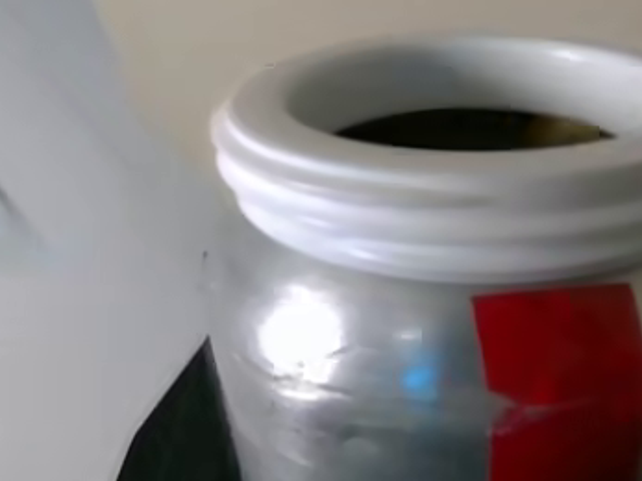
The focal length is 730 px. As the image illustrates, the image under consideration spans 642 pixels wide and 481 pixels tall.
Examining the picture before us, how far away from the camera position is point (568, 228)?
64 millimetres

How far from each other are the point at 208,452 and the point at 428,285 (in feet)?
0.120

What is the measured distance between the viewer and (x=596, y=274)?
67 millimetres

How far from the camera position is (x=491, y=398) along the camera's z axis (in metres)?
0.064

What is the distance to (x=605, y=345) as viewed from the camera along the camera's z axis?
0.065 m

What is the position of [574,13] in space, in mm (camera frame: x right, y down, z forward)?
(76, -68, 215)

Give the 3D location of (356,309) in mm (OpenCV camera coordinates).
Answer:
(3, 7, 69)

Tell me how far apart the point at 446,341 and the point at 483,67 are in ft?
0.159

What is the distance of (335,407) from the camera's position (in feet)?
0.227

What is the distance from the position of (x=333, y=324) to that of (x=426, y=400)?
0.012 meters

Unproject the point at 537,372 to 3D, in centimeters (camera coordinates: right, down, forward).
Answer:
(2.0, 1.2, 6.4)

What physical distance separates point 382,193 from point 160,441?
45 millimetres

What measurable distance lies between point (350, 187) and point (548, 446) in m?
0.030

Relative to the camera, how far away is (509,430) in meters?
0.064

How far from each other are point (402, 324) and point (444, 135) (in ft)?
0.145

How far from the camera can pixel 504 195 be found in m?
0.062

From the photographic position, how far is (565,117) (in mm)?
97

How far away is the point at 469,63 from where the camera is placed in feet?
0.327
